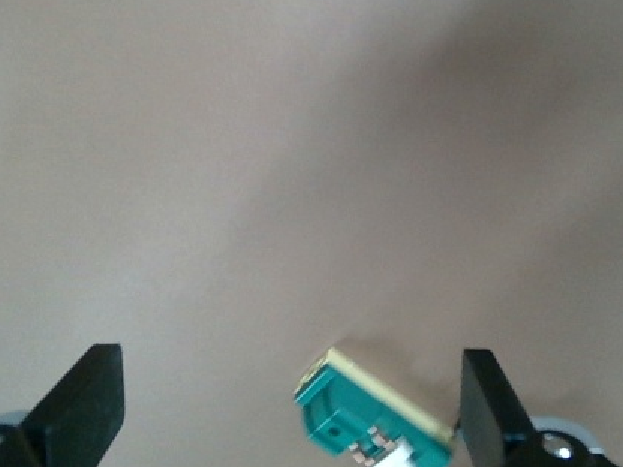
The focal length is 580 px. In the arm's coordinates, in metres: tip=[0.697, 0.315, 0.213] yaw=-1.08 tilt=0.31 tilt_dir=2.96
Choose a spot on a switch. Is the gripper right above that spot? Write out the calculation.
Switch: at (370, 418)
Going straight down, the gripper lands at: (383, 125)
Gap right in the picture ≈ -0.002 m
Gap up in the picture ≈ -0.206 m
Picture right, in the arm's axes = (cos(yaw), sin(yaw)) = (cos(-1.08), sin(-1.08)) = (0.471, -0.882)
Picture up, in the arm's axes = (-sin(yaw), cos(yaw)) = (0.882, 0.471)
Move = gap right * picture right + gap up * picture up = -0.002 * (0.471, -0.882) + (-0.206) * (0.882, 0.471) = (-0.183, -0.095) m
New position = tip + move = (0.697, 0.315) + (-0.183, -0.095) = (0.514, 0.220) m
Distance to move = sqrt((-0.183)^2 + (-0.095)^2) = 0.206 m
Lined up (within 0.02 m)? 0.206 >= 0.02, so no
